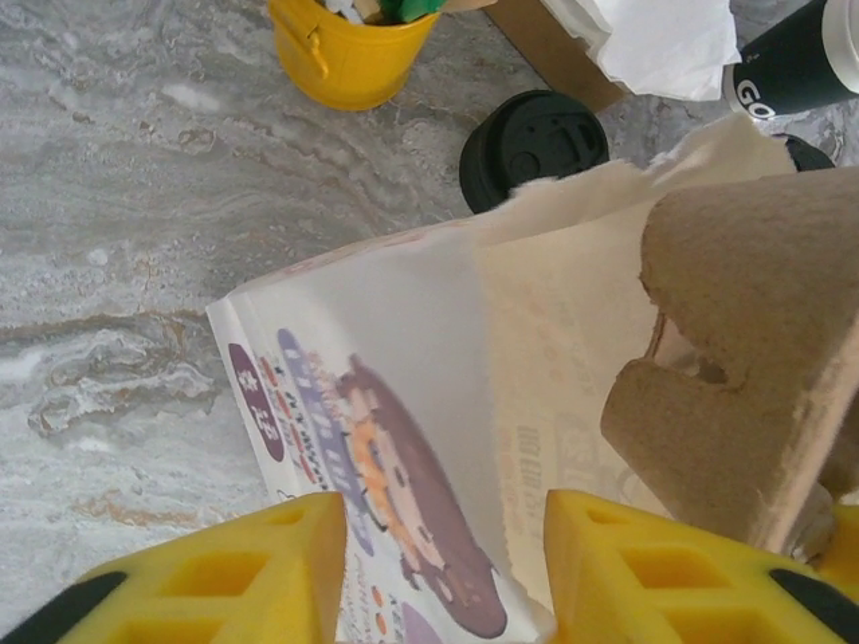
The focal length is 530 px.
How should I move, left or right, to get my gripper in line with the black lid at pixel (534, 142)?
right
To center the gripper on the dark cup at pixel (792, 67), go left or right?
right
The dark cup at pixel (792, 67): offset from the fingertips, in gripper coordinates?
25.0 cm to the right; 7.6 cm up; 35.0 cm forward.
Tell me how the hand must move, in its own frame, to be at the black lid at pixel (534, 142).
5.7 cm to the right; 3.2 cm up; 27.5 cm forward.
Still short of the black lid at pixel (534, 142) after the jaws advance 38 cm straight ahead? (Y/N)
N.
